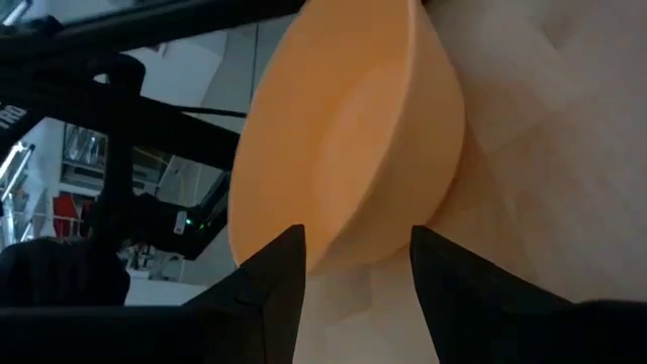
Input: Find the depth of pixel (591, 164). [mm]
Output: 110 mm
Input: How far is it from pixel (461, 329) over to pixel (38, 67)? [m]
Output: 0.293 m
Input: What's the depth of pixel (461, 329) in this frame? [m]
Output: 0.073 m
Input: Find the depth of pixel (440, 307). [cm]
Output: 8.4 cm
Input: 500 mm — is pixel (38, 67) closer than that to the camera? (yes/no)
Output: Yes
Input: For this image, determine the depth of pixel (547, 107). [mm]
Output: 128 mm
